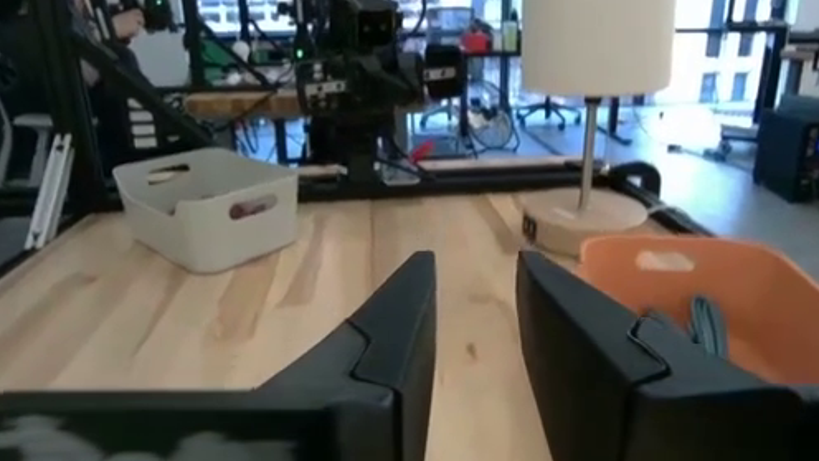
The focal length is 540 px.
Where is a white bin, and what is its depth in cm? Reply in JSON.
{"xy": [210, 209], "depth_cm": 51.5}
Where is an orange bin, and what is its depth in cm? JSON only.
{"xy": [800, 341], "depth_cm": 35.1}
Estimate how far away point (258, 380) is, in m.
0.383
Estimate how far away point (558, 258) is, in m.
0.571
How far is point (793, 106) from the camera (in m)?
3.384
